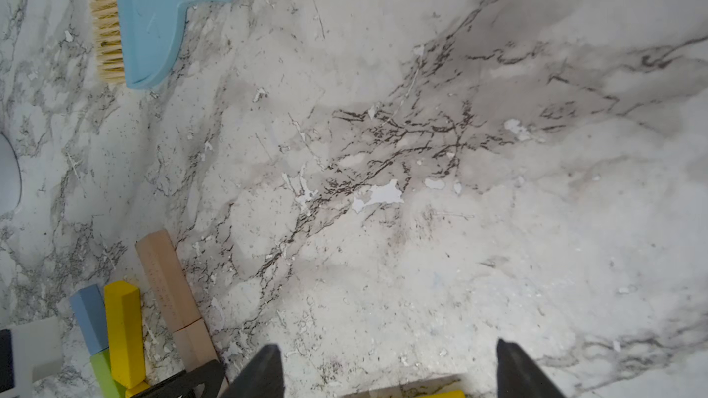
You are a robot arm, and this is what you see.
Tell me the sideways distance I'd have to cover to line up with the light blue block seen at x=86, y=298. Measure in mm.
=> 293 mm left
Is the green block seen at x=103, y=365 less than 200 mm from the gripper's fingertips? (yes/no)
=> no
Please report the distance between the lens and the light blue block seen at x=86, y=298. Measure in mm.
=> 328 mm
